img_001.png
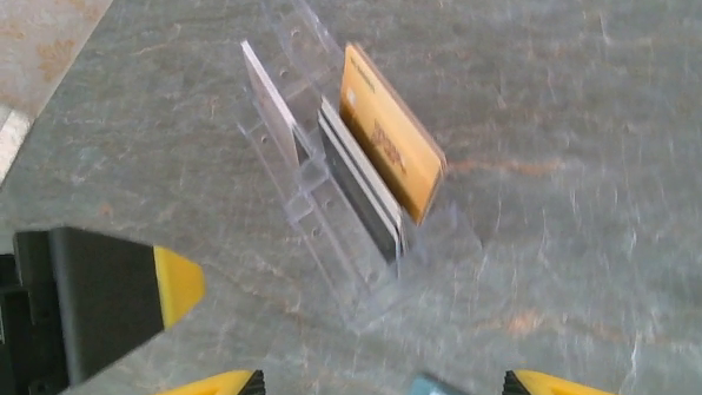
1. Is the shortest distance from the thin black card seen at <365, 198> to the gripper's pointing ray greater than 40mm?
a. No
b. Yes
a
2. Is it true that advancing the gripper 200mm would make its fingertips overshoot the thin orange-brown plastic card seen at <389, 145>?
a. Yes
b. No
a
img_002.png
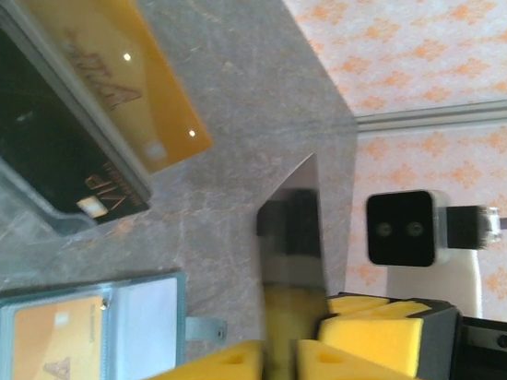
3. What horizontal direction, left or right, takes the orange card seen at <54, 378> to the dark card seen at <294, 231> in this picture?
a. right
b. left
a
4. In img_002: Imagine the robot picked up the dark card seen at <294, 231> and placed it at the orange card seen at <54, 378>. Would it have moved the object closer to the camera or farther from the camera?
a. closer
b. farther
b
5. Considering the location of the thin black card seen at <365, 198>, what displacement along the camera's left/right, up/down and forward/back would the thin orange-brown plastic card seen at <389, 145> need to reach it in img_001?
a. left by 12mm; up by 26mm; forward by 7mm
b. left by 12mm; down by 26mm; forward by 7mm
b
